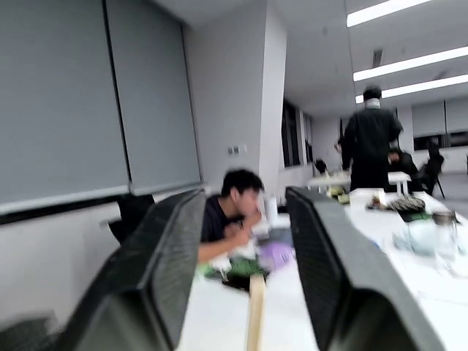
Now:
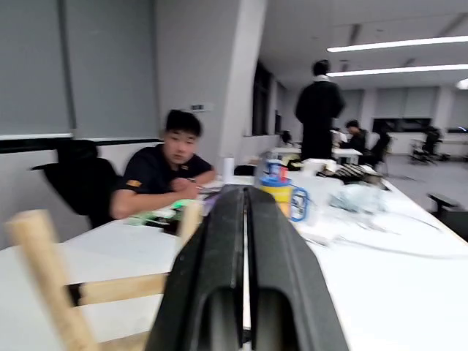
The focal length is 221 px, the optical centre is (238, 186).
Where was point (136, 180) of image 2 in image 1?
hidden
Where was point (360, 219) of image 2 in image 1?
[436, 265]
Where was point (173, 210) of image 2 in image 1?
[229, 261]
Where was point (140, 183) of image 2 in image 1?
hidden
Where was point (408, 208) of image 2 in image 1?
out of view
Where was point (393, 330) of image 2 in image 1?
out of view
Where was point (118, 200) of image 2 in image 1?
hidden
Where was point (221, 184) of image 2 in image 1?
[268, 227]
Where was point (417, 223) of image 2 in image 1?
out of view
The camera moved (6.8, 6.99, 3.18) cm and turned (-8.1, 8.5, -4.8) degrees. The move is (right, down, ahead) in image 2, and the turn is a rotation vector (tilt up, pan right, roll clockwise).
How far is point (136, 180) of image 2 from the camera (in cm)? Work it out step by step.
In image 1: hidden, so can't triangulate
Depth by eye ≈ 95.3 cm
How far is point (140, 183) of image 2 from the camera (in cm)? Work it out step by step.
In image 1: hidden, so can't triangulate
Depth by eye ≈ 96.0 cm
